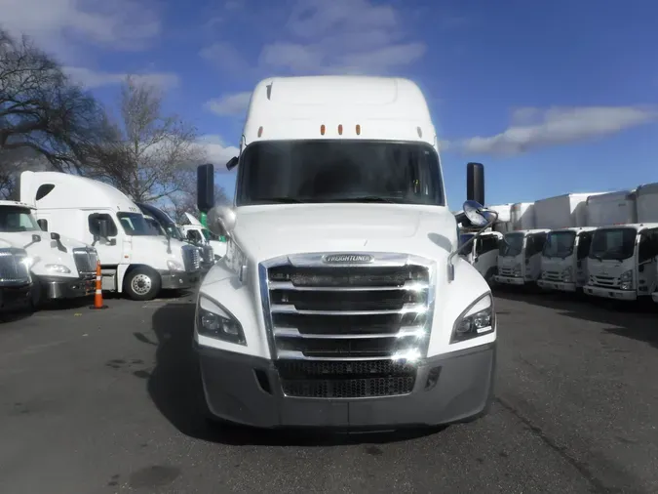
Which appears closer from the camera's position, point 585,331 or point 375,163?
point 375,163

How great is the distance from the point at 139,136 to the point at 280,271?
3743cm

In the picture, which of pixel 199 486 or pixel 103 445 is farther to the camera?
pixel 103 445

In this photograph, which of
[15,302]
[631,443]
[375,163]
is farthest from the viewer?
[15,302]

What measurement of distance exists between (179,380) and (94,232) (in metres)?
10.4

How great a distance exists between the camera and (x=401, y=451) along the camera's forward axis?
4.59 meters

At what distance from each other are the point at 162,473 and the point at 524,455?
8.61ft

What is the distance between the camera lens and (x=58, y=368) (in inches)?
301

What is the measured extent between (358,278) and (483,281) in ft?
3.67

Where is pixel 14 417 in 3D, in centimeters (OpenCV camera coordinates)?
(-290, 157, 562)

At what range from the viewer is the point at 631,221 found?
17875mm

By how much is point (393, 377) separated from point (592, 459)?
163cm

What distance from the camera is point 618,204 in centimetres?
1827

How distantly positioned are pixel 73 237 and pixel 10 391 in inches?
404

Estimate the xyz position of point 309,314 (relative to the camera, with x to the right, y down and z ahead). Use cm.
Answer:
(-14, 47, 425)

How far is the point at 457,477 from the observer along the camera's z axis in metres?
4.12

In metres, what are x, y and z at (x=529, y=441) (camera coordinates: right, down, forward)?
(1.58, 1.53, 4.81)

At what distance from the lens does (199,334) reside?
175 inches

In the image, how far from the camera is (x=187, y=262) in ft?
55.0

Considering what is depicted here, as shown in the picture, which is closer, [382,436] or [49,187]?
[382,436]

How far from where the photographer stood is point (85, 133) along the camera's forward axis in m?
30.3

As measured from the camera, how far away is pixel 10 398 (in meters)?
6.25

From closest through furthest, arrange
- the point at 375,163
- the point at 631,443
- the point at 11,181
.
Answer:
the point at 631,443
the point at 375,163
the point at 11,181
